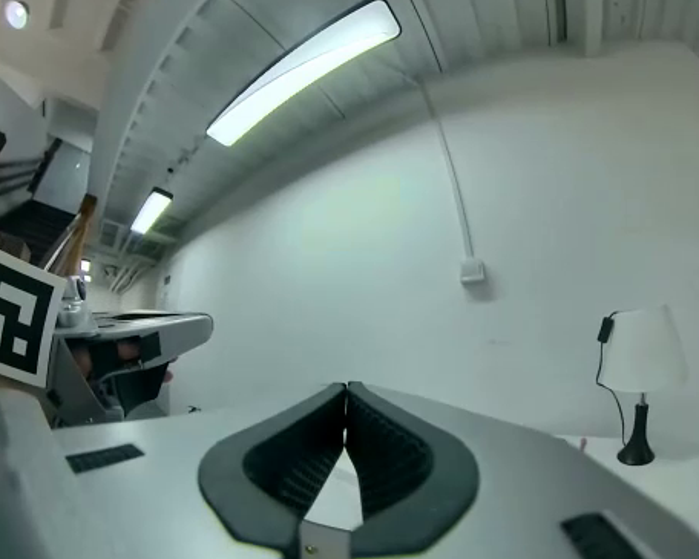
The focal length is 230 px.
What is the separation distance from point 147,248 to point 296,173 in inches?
139.87

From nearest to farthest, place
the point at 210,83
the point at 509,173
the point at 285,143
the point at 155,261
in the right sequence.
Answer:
the point at 509,173 < the point at 210,83 < the point at 285,143 < the point at 155,261

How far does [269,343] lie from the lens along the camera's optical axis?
135.1 centimetres

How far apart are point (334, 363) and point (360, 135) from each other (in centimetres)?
131.4

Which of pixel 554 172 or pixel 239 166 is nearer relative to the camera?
pixel 554 172

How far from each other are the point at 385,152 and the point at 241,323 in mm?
1464

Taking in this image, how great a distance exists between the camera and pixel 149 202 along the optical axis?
69.67 inches

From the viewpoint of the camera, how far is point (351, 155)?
1293 millimetres

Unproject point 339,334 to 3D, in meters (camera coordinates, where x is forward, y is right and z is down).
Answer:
(1.079, -0.047, 0.261)

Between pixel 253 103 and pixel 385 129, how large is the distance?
0.74 metres

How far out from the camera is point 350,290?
3.597ft

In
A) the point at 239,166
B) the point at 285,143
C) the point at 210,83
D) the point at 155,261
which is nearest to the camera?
the point at 210,83

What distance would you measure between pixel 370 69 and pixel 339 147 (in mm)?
526

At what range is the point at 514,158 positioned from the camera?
2.513 ft

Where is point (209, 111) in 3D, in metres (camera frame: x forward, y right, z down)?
(1.310, -1.030, -1.224)

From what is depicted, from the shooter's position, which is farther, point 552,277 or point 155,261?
point 155,261

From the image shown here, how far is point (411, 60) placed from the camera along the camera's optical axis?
1.01 m

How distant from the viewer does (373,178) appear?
1160 millimetres

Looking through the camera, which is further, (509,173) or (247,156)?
(247,156)

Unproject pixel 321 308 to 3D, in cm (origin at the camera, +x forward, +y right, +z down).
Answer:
(117.5, -14.5, 14.9)

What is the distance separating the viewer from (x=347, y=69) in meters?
1.10

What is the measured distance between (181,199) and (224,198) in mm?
679

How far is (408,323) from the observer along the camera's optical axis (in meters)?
0.90
